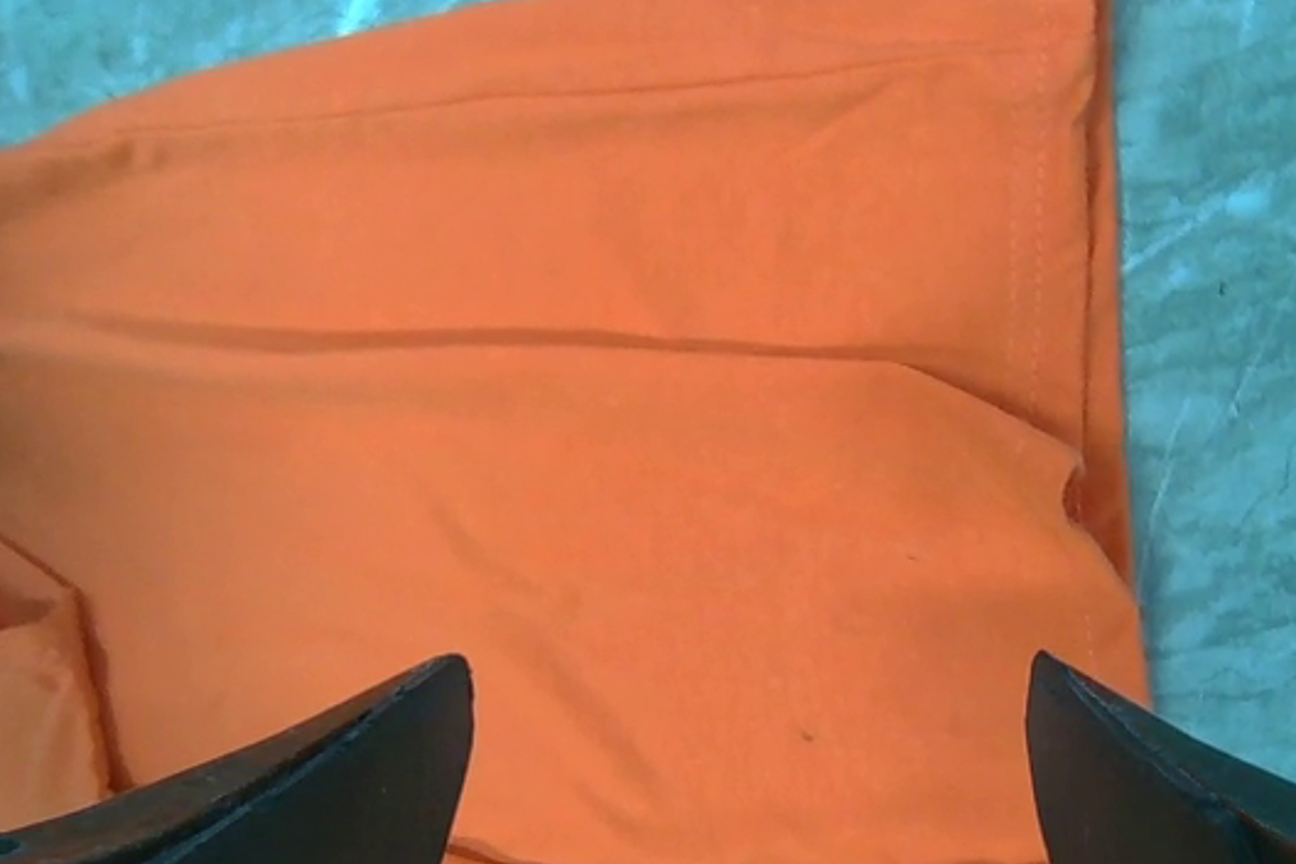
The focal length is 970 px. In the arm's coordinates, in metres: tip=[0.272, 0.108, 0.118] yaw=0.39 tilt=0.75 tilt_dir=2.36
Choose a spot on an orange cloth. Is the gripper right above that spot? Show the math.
Orange cloth: pixel (636, 344)
Where the gripper would land: (901, 559)
Gap right in the image ≈ -0.073 m
Gap up in the image ≈ 0.054 m
Image right, in the arm's axes = (cos(yaw), sin(yaw)) = (cos(0.39), sin(0.39)) = (0.925, 0.380)
Image up, in the arm's axes = (-sin(yaw), cos(yaw)) = (-0.380, 0.925)
Move = gap right × image right + gap up × image up = -0.073 × (0.925, 0.380) + 0.054 × (-0.380, 0.925) = (-0.088, 0.022) m
Target = tip + move = (0.272, 0.108) + (-0.088, 0.022) = (0.184, 0.130) m
Distance to move = √((-0.088)² + 0.022²) = 0.091 m
Lined up (within 0.02 m)? 0.091 ≥ 0.02, so no
